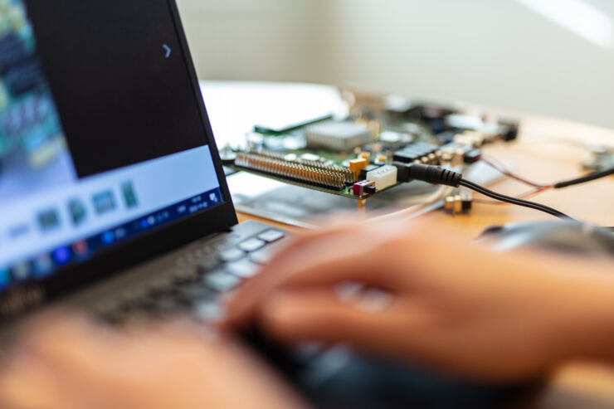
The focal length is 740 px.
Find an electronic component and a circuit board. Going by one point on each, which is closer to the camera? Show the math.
Electronic component: at (296, 169), depth ~ 33.3 cm
Circuit board: at (367, 148), depth ~ 37.7 cm
Comparison: 33.3 < 37.7
Closer to the camera: electronic component
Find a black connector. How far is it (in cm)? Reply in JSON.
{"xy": [427, 174], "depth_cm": 33.5}
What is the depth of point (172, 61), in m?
0.285
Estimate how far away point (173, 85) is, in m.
0.285
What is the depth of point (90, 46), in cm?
26.3
